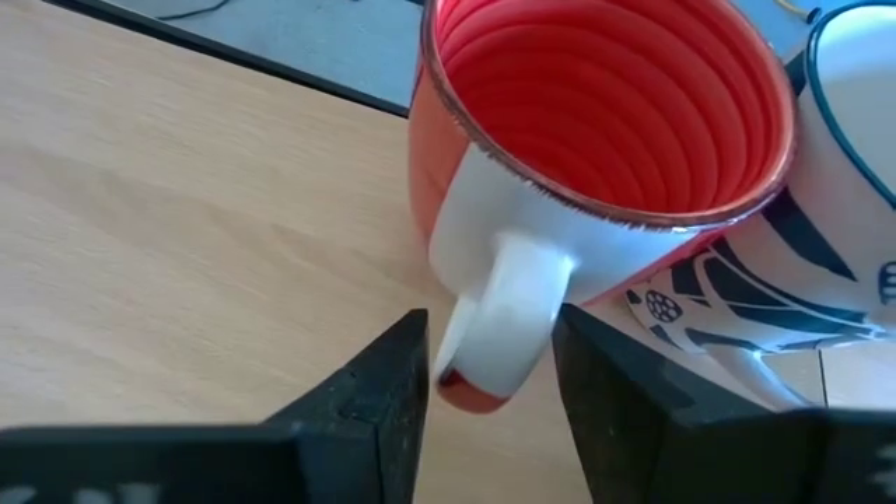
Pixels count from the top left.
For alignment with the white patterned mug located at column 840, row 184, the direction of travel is right.
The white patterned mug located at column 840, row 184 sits 10 cm from the camera.
